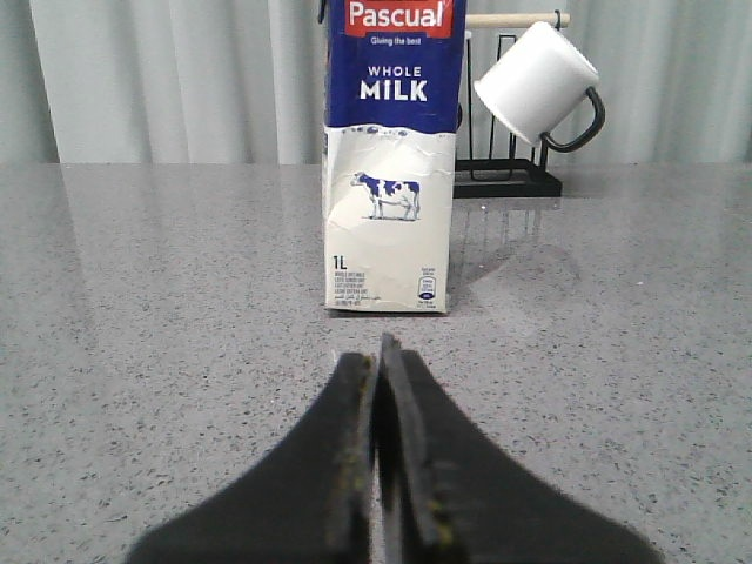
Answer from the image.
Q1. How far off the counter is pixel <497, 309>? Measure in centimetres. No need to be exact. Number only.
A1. 0

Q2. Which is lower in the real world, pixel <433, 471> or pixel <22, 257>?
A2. pixel <22, 257>

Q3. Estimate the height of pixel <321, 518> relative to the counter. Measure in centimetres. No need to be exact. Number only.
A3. 12

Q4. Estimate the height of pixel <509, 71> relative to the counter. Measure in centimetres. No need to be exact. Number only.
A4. 13

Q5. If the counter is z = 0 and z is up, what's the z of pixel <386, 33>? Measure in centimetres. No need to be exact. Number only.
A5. 16

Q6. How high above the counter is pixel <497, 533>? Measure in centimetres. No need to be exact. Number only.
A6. 11

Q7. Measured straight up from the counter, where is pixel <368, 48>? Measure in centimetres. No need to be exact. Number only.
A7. 16

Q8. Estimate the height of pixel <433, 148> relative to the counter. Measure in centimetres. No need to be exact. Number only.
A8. 10

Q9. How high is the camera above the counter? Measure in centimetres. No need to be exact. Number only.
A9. 16

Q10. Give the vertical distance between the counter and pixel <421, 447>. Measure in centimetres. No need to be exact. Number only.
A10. 11

